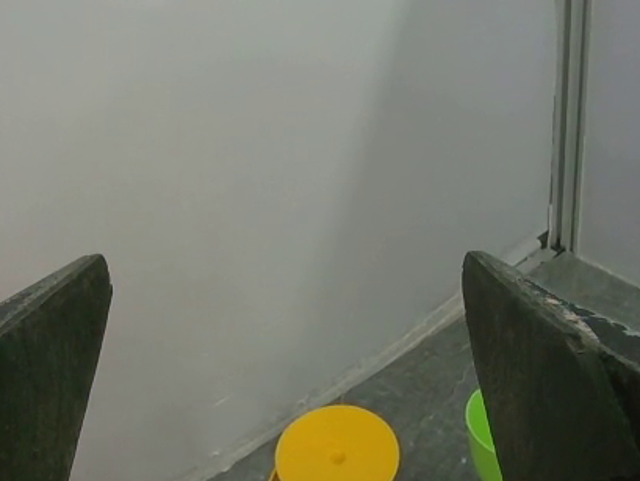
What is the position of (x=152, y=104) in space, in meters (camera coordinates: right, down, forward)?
(-0.142, -0.115, 0.504)

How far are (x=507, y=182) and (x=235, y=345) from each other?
445 mm

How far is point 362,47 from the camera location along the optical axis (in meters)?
0.608

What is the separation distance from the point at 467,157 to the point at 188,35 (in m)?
0.412

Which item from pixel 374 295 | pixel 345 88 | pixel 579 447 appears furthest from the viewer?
pixel 374 295

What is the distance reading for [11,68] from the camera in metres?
0.433

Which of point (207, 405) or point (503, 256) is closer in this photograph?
point (207, 405)

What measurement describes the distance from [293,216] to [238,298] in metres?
0.102

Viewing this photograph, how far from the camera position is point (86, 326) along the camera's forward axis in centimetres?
13.1

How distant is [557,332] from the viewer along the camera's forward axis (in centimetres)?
9.8

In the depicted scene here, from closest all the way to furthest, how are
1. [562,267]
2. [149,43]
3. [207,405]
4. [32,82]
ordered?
[32,82]
[149,43]
[207,405]
[562,267]

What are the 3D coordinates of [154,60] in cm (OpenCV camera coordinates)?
(-13.8, -14.9, 49.0)

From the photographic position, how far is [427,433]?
2.366ft

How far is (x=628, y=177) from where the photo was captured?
84.5 centimetres

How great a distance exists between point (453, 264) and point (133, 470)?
471 mm

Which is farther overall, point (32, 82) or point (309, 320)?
point (309, 320)

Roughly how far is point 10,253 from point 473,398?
1.340 feet

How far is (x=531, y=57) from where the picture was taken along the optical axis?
78.0 cm

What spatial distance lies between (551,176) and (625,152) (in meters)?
0.114

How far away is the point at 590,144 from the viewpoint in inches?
34.22

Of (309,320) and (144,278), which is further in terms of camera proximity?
(309,320)

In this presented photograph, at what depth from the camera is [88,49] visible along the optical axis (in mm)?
457

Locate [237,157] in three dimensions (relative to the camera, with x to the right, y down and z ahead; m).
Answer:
(-0.079, -0.079, 0.571)
